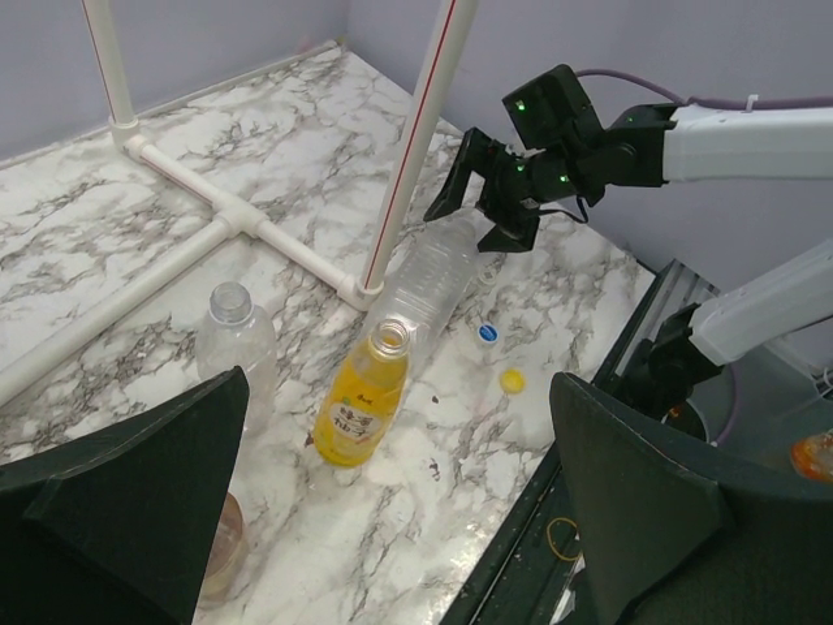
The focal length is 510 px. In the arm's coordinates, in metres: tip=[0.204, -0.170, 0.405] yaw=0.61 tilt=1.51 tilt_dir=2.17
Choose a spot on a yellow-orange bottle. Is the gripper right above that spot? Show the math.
Yellow-orange bottle: at (359, 406)
Where the gripper would land: (294, 591)
Gap right in the image ≈ 0.025 m
Gap up in the image ≈ 0.117 m
Image right, in the arm's axes = (cos(yaw), sin(yaw)) = (cos(0.61), sin(0.61)) = (0.820, 0.573)
Image up, in the arm's axes = (-sin(yaw), cos(yaw)) = (-0.573, 0.820)
Move = gap right × image right + gap up × image up = 0.025 × (0.820, 0.573) + 0.117 × (-0.573, 0.820) = (-0.047, 0.110) m
Target = tip + move = (0.204, -0.170) + (-0.047, 0.110) = (0.157, -0.060) m
Length of the move = √((-0.047)² + 0.110²) = 0.120 m
Lined up (within 0.02 m)? 0.120 ≥ 0.02, so no
